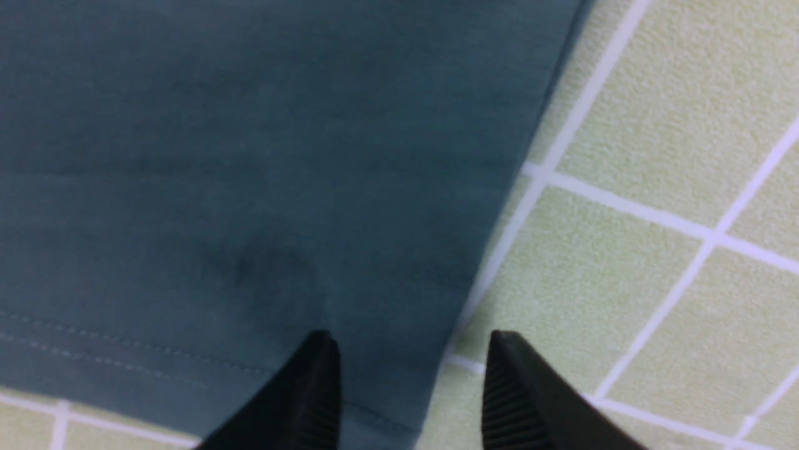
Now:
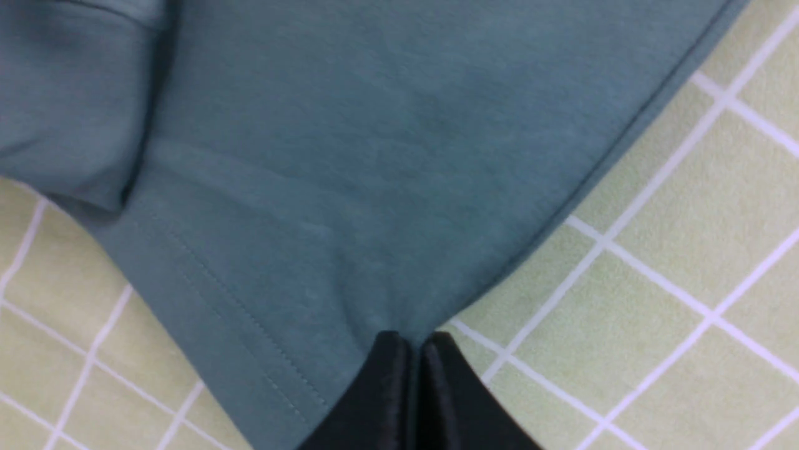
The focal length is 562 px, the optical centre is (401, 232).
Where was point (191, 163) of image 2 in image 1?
out of view
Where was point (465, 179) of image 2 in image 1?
[312, 136]
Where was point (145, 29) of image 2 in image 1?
out of view
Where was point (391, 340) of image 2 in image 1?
on the gripper
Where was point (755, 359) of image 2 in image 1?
[779, 275]
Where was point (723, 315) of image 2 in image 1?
[728, 231]
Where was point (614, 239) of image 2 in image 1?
[557, 166]
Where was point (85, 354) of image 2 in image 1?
out of view
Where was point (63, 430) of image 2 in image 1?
out of view
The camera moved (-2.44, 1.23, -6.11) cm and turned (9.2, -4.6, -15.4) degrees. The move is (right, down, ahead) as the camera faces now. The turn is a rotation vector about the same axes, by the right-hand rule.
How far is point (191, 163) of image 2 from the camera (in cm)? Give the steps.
In image 1: out of view, so can't triangulate
Depth by eye ≈ 18.0 cm
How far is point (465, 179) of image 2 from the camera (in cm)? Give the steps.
In image 1: (312, 136)
Lens distortion: small
Corrected for the turn = (312, 136) rotated by (-9.2, 4.6, 15.4) degrees = (374, 213)
Parallax in x = 374 - 465 = -91 px
Pixels from centre = 374 - 401 = -27 px
Depth = (focal length · move right - pixels from centre · move ahead) / parallax = (562 · (-2.44) - (-27) · (-6.11)) / (-91) = (-1371.28 - 164.97) / (-91) = -1536.25 / (-91) = 16.9 cm
